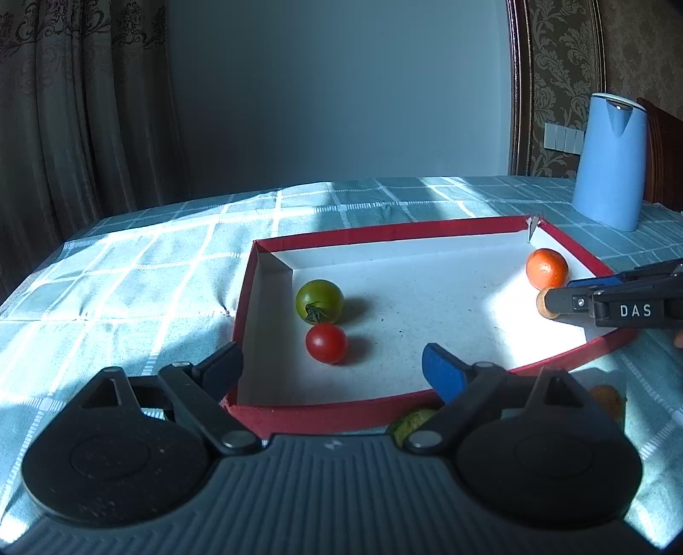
Measuring x from the photo's centre, increasing to the right, is the orange mandarin at (546, 269)'s horizontal error positive or negative?
Positive.

If the small brown round fruit at (542, 301) and the green tomato at (320, 301) traded places in a tray, with the green tomato at (320, 301) moving to where the small brown round fruit at (542, 301) is, which way in the image would the green tomato at (320, 301) move, left or right?
Right.

If the small brown round fruit at (542, 301) and the green tomato at (320, 301) swapped places, which one would move rightward in the picture, the green tomato at (320, 301) or the small brown round fruit at (542, 301)?
The green tomato.

